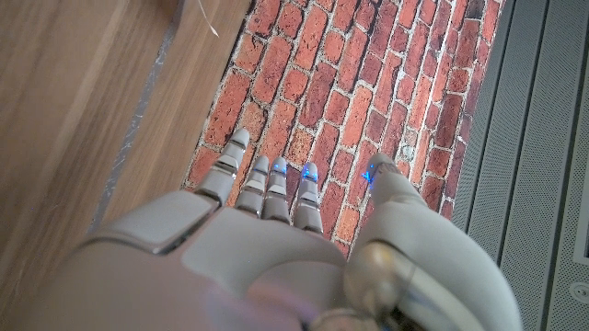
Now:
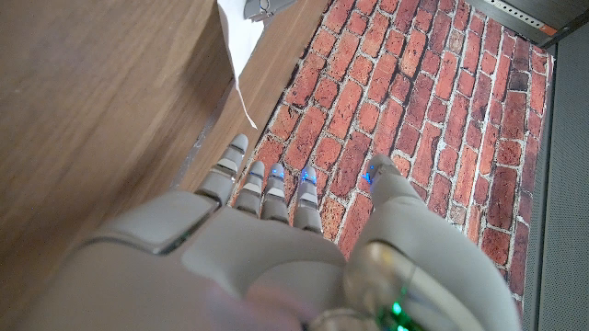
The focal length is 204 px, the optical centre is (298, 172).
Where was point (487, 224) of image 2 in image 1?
[434, 145]
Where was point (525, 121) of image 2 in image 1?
[475, 50]
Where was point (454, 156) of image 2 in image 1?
[411, 85]
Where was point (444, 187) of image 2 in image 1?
[401, 114]
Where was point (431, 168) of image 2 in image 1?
[390, 97]
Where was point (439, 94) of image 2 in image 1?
[402, 21]
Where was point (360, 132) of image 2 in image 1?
[326, 63]
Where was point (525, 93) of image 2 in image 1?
[480, 21]
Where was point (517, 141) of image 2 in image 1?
[466, 69]
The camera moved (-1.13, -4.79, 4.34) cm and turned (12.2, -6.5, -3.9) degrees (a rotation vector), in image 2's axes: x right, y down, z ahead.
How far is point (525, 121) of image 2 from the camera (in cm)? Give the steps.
Match in image 1: (475, 50)
Lens distortion: small, but non-square pixels can throw off triangulation
Depth ≈ 66.8 cm
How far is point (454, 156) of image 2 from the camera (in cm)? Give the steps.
Match in image 1: (411, 85)
Lens distortion: small, but non-square pixels can throw off triangulation
Depth ≈ 61.0 cm
